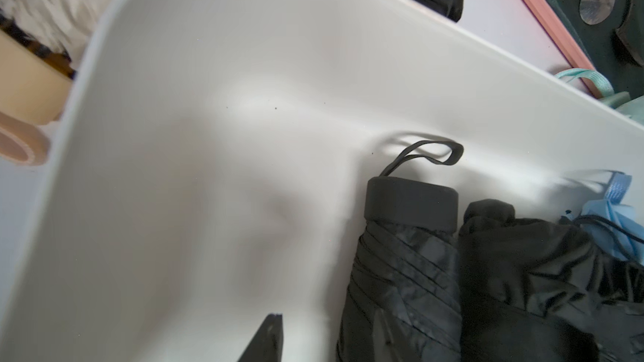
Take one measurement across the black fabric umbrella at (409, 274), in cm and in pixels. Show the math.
Physical span ~ 5.5 cm
Opposite edges: (351, 274), (457, 274)
Apparent span = 457 - 351 = 106 px
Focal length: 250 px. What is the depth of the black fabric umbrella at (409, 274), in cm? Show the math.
Distance from the camera = focal length * physical span / apparent span = 250 * 5.5 / 106 = 13.0 cm
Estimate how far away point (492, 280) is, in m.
0.133
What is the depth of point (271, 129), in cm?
14.4
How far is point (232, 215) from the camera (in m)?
0.134
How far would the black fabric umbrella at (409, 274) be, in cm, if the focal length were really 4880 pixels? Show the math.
Distance from the camera = focal length * physical span / apparent span = 4880 * 5.5 / 106 = 253.2 cm
